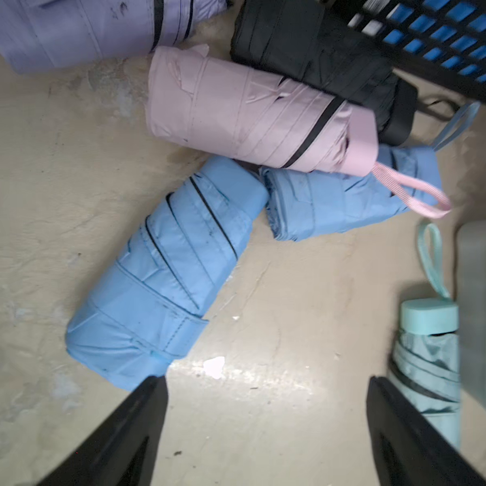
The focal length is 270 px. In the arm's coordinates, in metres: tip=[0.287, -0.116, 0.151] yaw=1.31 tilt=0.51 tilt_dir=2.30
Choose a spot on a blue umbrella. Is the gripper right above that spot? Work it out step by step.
Blue umbrella: pixel (162, 277)
Going straight down, the gripper lands at: (221, 294)
Error right in the image: about -0.042 m
Error up in the image: about 0.023 m
Image right, in the arm's axes = (cos(yaw), sin(yaw)) = (cos(1.31), sin(1.31)) = (0.258, 0.966)
Image up, in the arm's axes = (-sin(yaw), cos(yaw)) = (-0.966, 0.258)
Move = error right * image right + error up * image up = -0.042 * (0.258, 0.966) + 0.023 * (-0.966, 0.258) = (-0.033, -0.035) m
Target = tip + move = (0.287, -0.116) + (-0.033, -0.035) = (0.254, -0.151) m
Length of the move = sqrt((-0.033)^2 + (-0.035)^2) = 0.048 m
Lined up (within 0.02 m)? 0.048 >= 0.02, so no
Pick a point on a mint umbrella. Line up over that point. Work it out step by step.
Mint umbrella: pixel (425, 357)
Going straight down, the gripper lands at: (221, 294)
Error right in the image: about 0.183 m
Error up in the image: about -0.063 m
Image right, in the arm's axes = (cos(yaw), sin(yaw)) = (cos(1.31), sin(1.31)) = (0.258, 0.966)
Image up, in the arm's axes = (-sin(yaw), cos(yaw)) = (-0.966, 0.258)
Move = error right * image right + error up * image up = 0.183 * (0.258, 0.966) + (-0.063) * (-0.966, 0.258) = (0.108, 0.161) m
Target = tip + move = (0.287, -0.116) + (0.108, 0.161) = (0.395, 0.045) m
Length of the move = sqrt(0.108^2 + 0.161^2) = 0.194 m
Already lined up (within 0.02 m)? 0.194 >= 0.02, so no
